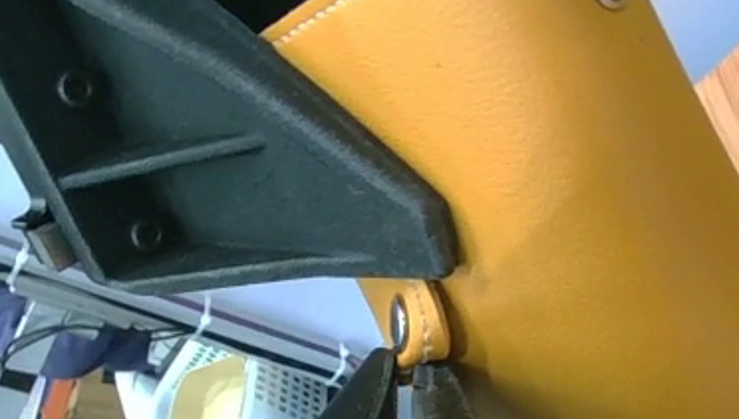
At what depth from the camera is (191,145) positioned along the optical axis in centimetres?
14.6

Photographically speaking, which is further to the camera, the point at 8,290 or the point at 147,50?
the point at 8,290

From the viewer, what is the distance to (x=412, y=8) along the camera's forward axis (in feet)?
0.35

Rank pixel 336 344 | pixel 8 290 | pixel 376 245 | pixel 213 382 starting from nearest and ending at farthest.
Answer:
1. pixel 376 245
2. pixel 8 290
3. pixel 336 344
4. pixel 213 382

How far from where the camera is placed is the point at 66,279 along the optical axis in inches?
27.90

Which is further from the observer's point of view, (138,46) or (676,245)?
(138,46)

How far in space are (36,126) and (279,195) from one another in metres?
0.05

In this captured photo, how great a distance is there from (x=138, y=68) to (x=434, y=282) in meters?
0.06

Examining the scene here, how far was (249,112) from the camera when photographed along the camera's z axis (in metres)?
0.13

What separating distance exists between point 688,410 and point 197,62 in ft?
0.28

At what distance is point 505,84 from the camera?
105mm

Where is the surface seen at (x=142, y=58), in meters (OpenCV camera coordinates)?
(-0.038, -0.025, 0.149)

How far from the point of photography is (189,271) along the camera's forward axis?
159 mm

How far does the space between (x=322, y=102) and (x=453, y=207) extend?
25 millimetres

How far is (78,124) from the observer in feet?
0.53

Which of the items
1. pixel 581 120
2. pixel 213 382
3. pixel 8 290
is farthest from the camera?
pixel 213 382

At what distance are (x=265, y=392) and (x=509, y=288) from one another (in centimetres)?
70.6

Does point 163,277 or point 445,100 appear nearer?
point 445,100

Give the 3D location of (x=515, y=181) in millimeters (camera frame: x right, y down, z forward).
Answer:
(19, -3, 109)

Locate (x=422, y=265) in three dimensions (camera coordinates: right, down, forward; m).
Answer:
(0.008, 0.008, 0.121)

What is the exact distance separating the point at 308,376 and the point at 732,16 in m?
0.49

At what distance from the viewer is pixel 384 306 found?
0.14 meters

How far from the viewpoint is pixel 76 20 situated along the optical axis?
15.8cm
